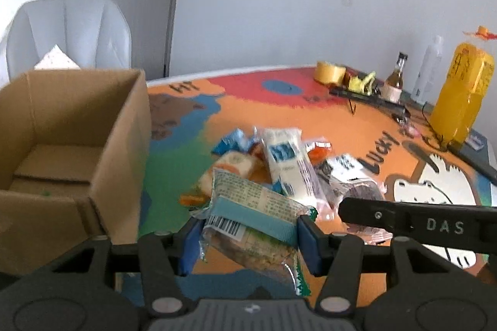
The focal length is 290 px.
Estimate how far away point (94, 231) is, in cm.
13.0
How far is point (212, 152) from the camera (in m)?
0.360
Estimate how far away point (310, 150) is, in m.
0.369
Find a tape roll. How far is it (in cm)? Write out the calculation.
Location: (327, 73)
Edge pixels: (315, 70), (343, 78)
Size in the image = √((343 - 315)² + (78 - 70)²) = 29 px
Real size ≈ 7.7 cm
Distance from the camera = focal length × real size / size in the image = 290 × 7.7 / 29 = 77.0 cm
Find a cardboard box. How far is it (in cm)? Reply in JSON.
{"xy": [45, 168], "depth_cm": 25.7}
